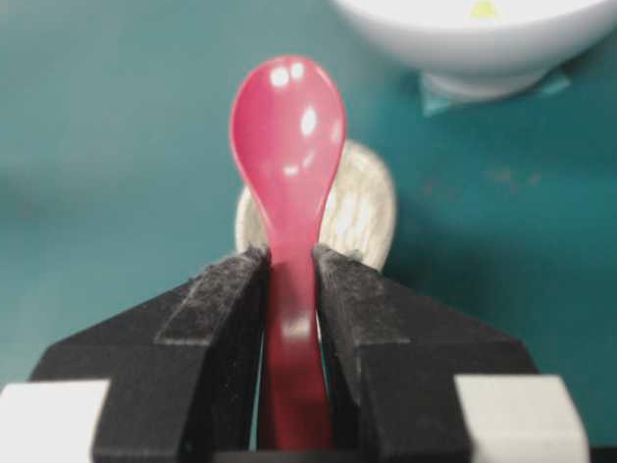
is the spot at pixel column 183, row 118 nearer to camera compared to the spot at pixel column 612, row 295
Answer: no
From the camera's point of view, is the spot at pixel column 59, row 294 more than 100 millimetres away?
Answer: yes
Check whether the distance from the camera to the small speckled beige dish at pixel column 360, row 219 is below 100 millimetres.
Answer: no
Report the depth value at the white bowl at pixel column 483, row 48.
Answer: Maybe 234 millimetres.
